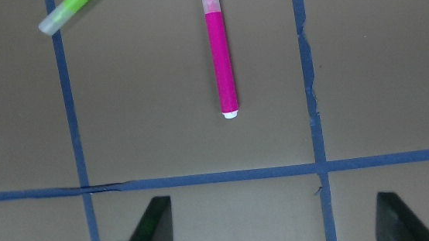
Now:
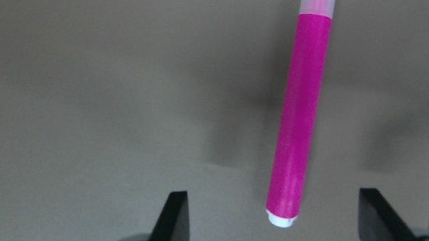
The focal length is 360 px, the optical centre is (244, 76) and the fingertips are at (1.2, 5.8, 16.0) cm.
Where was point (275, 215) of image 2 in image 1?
[227, 113]
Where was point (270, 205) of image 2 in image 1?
[223, 108]
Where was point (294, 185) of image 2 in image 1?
[232, 93]
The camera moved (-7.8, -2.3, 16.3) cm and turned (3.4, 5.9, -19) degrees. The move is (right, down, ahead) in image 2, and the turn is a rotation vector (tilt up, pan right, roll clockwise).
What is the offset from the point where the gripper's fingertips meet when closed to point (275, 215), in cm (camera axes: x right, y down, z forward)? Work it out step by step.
Same point in image 1: (227, 113)
Lens distortion: small
With the camera's turn undone = (227, 113) rotated by (-3.4, -5.9, 19) degrees = (175, 121)
Disparity in x = 175 - 275 = -100 px
Pixels from centre = 175 - 244 = -69 px
Depth = (focal length * move right - pixels from centre * move ahead) / disparity = (360 * (-7.8) - (-69) * 16.3) / (-100) = (-2808 - (-1124.7)) / (-100) = -1683.3 / (-100) = 16.8 cm
Right of the camera = (x - centre x) * depth / focal length = (275 - 244) * 16.8 / 360 = 1.4 cm
Down from the camera = (y - centre y) * depth / focal length = (215 - 76) * 16.8 / 360 = 6.5 cm
From the fingertips = (right, down, depth) - fingertips = (1.4, 6.5, 16.8) - (1.2, 5.8, 16.0) = (0.2, 0.7, 0.8) cm
Between the fingers? maybe
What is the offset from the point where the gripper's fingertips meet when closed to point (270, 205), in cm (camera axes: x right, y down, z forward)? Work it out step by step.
Same point in image 1: (223, 108)
Lens distortion: small
With the camera's turn undone = (223, 108) rotated by (-3.4, -5.9, 19) degrees = (173, 115)
Disparity in x = 173 - 270 = -97 px
Pixels from centre = 173 - 244 = -71 px
Depth = (focal length * move right - pixels from centre * move ahead) / disparity = (360 * (-7.8) - (-71) * 16.3) / (-97) = (-2808 - (-1157.3)) / (-97) = -1650.7 / (-97) = 17.0 cm
Right of the camera = (x - centre x) * depth / focal length = (270 - 244) * 17.0 / 360 = 1.2 cm
Down from the camera = (y - centre y) * depth / focal length = (205 - 76) * 17.0 / 360 = 6.1 cm
From the fingertips = (right, down, depth) - fingertips = (1.2, 6.1, 17.0) - (1.2, 5.8, 16.0) = (0.0, 0.3, 1.0) cm
Between the fingers? maybe
